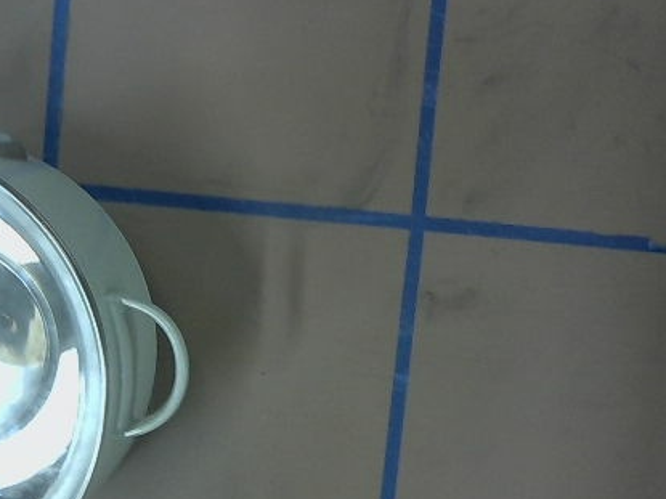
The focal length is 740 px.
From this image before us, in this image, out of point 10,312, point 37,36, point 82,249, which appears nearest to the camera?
point 82,249

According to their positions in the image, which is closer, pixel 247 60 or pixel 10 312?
pixel 10 312

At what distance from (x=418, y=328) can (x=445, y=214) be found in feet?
0.255

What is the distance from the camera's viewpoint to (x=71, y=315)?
0.353 metres

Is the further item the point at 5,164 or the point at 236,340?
the point at 236,340

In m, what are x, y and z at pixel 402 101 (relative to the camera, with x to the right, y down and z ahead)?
(0.045, -0.096, 0.486)

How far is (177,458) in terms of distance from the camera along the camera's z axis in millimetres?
493

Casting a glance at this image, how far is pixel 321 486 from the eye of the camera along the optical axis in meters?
0.500

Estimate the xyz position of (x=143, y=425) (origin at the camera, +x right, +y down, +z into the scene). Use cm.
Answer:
(-9.6, 8.9, 36.9)

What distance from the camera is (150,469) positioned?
0.493 meters

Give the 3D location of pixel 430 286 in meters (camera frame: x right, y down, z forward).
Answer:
(0.065, 0.025, 0.495)

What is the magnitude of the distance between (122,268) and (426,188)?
202 millimetres

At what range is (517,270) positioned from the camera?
1.633 ft

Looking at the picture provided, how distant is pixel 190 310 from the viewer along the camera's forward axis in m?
0.487

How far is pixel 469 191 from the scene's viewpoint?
0.492 meters

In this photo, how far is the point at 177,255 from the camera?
1.589 feet

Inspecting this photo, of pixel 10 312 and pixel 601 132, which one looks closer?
pixel 10 312

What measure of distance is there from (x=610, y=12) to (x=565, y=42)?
0.035 meters

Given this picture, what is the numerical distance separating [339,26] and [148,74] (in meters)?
0.127

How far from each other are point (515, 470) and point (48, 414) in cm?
30.6

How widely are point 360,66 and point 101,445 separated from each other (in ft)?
0.922

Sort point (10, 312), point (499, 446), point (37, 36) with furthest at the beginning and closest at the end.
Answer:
1. point (499, 446)
2. point (37, 36)
3. point (10, 312)

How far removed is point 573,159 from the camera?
495 millimetres
